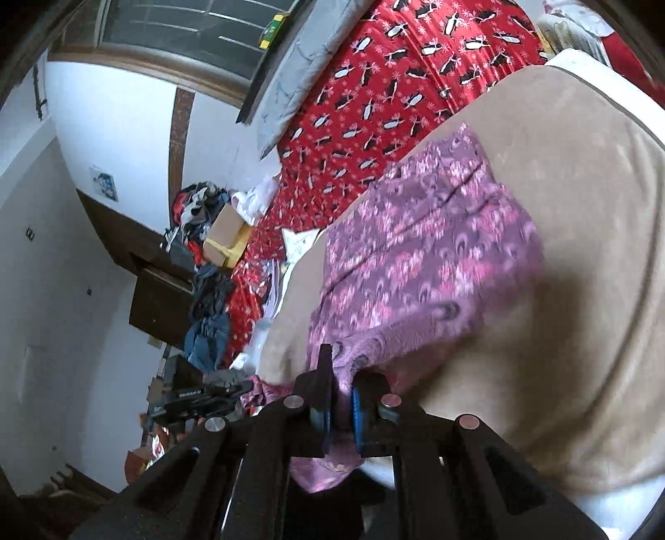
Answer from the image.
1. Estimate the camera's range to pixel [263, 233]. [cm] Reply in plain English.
Pixel [263, 233] has a depth from the camera of 108.6 centimeters.
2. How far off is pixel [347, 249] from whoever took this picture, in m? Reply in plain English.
Relative to the camera, pixel [347, 249] sits at a depth of 0.530 meters.
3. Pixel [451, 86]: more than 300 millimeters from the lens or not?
yes
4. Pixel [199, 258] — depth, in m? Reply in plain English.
Pixel [199, 258] is at a depth of 1.218 meters.
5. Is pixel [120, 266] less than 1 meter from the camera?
no
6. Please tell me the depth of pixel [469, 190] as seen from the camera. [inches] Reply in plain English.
The distance between the lens and pixel [469, 190] is 11.2 inches.
